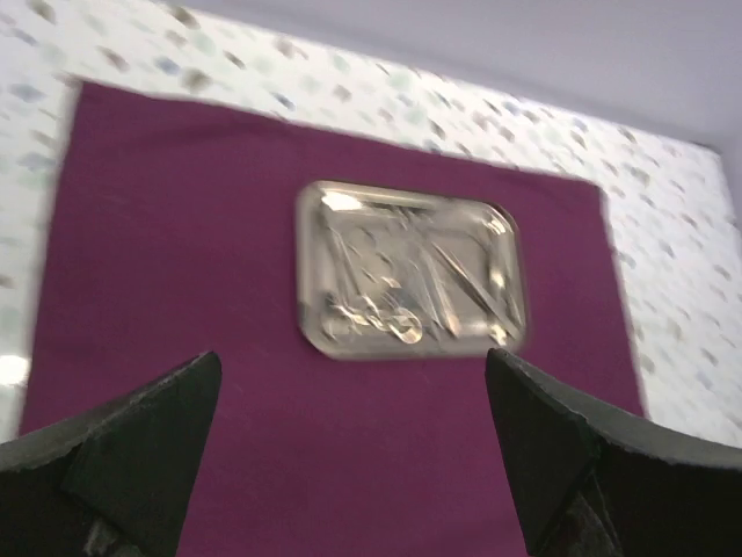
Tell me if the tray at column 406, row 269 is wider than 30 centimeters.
No.
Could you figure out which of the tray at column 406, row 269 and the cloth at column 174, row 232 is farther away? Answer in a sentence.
Between the tray at column 406, row 269 and the cloth at column 174, row 232, the greater distance from the camera belongs to the tray.
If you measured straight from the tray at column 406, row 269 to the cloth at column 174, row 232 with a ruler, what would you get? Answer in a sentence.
The tray at column 406, row 269 and the cloth at column 174, row 232 are 0.210 meters apart.
